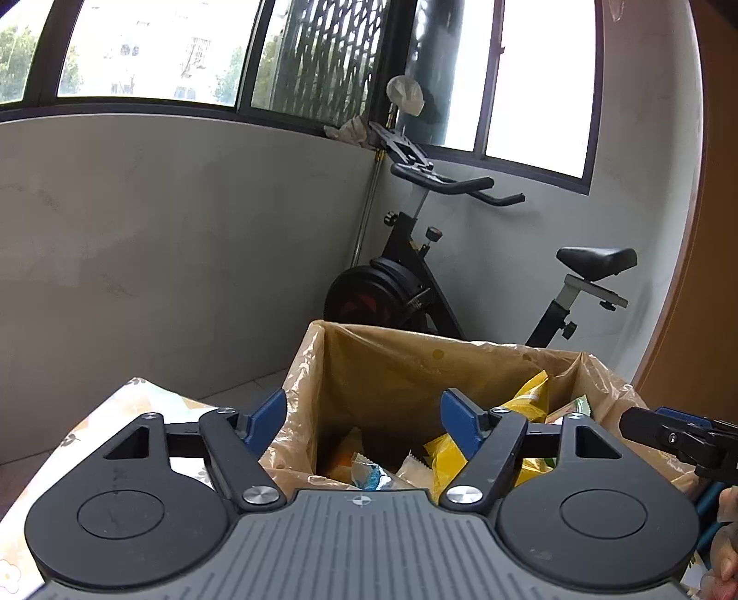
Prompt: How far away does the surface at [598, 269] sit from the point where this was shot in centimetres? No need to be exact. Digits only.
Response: 74

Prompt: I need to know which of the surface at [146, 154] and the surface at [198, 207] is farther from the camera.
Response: surface at [198, 207]

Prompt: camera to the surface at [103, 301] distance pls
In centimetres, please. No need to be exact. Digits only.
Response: 75

